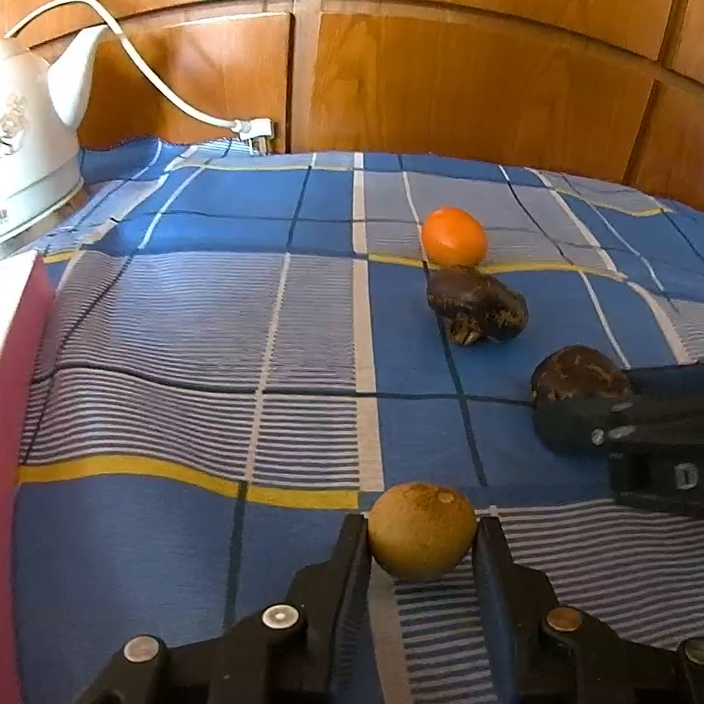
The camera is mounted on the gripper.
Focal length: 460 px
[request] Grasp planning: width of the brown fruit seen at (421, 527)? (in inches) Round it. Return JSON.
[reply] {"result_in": 1}
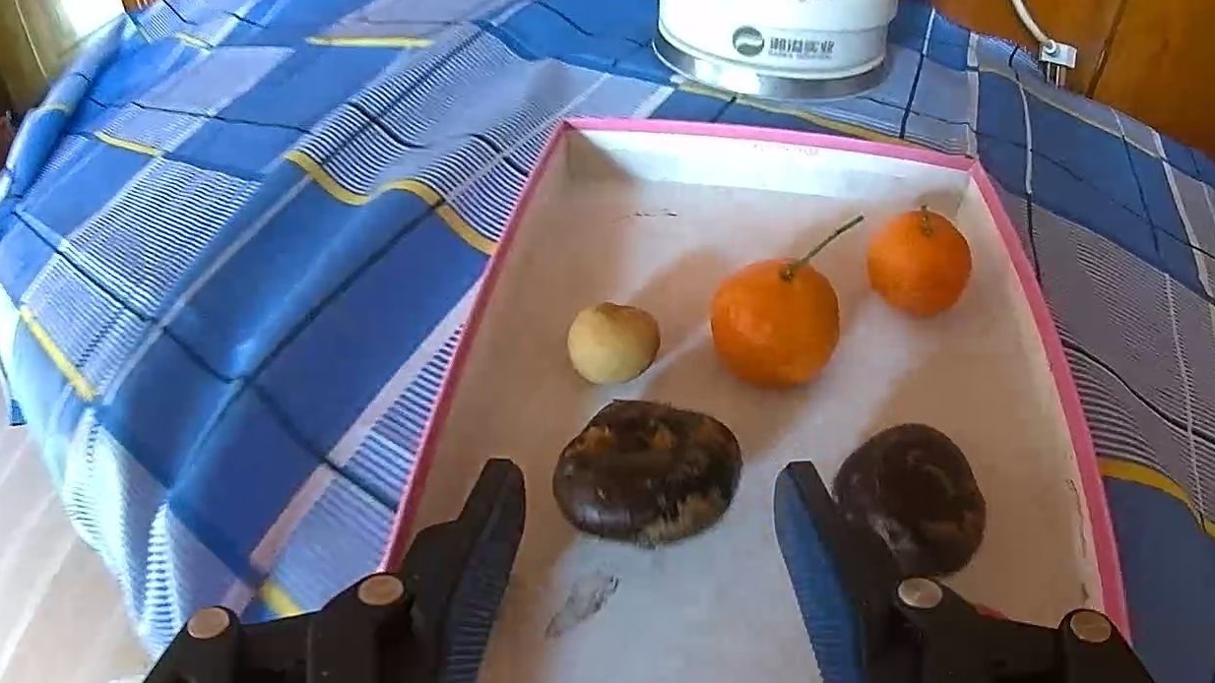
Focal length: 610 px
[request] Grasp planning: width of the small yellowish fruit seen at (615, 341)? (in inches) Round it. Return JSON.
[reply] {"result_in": 1}
